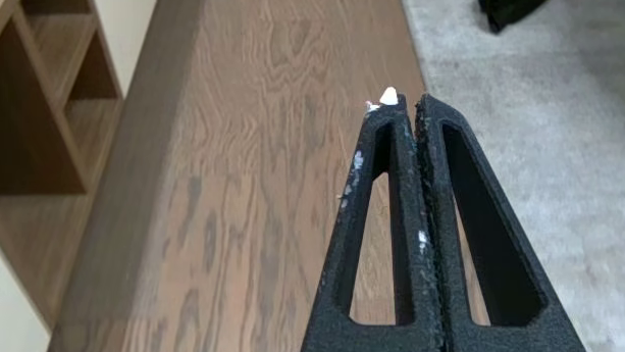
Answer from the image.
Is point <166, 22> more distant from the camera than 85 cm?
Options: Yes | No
Yes

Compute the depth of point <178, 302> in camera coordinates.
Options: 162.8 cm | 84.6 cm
84.6 cm

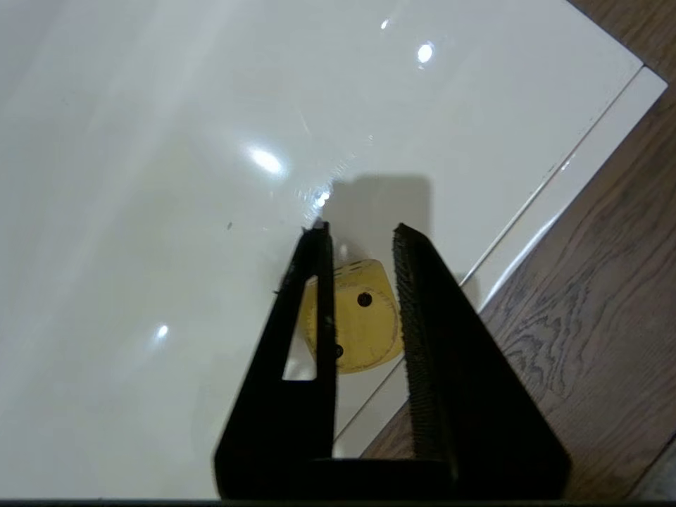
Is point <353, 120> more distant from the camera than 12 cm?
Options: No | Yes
Yes

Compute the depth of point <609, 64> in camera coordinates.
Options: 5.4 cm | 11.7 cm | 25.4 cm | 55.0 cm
25.4 cm

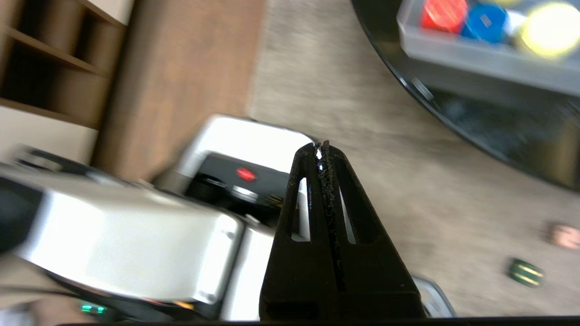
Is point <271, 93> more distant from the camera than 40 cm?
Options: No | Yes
Yes

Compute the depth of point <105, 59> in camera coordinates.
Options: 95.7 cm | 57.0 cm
95.7 cm

